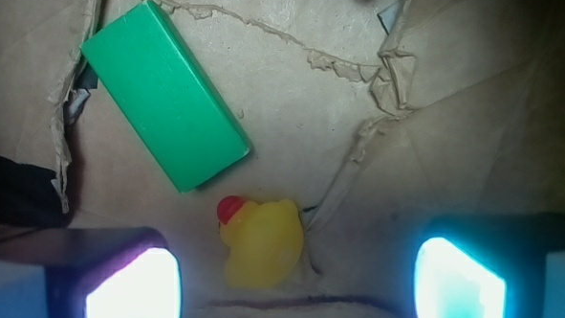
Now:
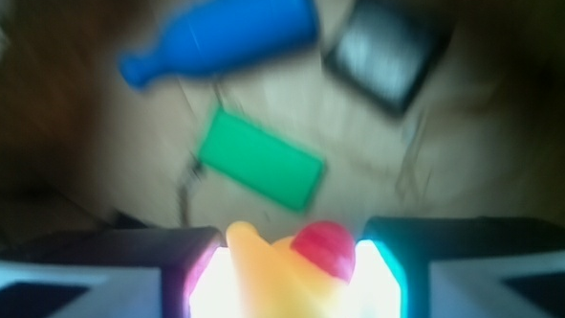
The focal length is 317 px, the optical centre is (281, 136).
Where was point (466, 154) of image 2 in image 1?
[461, 40]
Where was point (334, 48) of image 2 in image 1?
out of view
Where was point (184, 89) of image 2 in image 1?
out of view
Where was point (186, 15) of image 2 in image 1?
out of view
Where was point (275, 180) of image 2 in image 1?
[202, 87]
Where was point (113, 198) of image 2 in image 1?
out of view
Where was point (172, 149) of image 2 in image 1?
[47, 57]
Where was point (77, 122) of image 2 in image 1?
out of view
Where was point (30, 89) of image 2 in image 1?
out of view
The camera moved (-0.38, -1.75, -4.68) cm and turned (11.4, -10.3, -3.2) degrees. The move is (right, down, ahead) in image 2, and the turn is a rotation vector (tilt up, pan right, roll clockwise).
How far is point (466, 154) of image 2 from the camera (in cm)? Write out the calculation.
In image 1: (461, 40)
Lens distortion: too large to triangulate
Estimated depth ≈ 14.6 cm
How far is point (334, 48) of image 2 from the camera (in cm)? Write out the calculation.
In image 1: out of view, so can't triangulate
Estimated depth ≈ 14.4 cm
